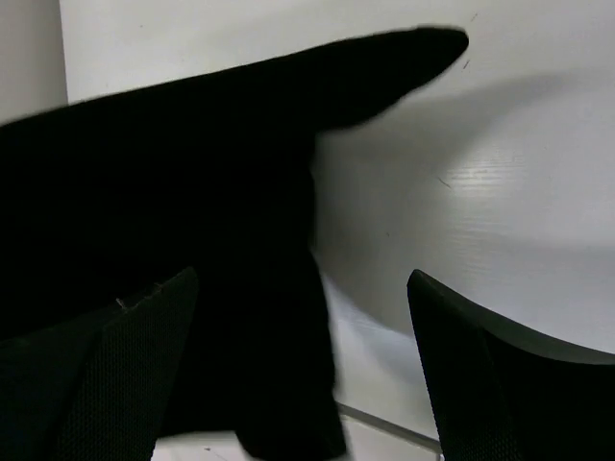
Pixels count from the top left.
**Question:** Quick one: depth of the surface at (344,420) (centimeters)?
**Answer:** About 41.4 centimeters.

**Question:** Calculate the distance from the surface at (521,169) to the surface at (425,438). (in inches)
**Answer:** About 10.5 inches.

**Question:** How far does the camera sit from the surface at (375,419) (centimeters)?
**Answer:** About 39.5 centimeters.

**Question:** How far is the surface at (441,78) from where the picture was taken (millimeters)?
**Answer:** About 321 millimeters.

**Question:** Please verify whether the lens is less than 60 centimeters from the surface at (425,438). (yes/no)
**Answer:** Yes.

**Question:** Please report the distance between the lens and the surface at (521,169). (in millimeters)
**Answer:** About 293 millimeters.

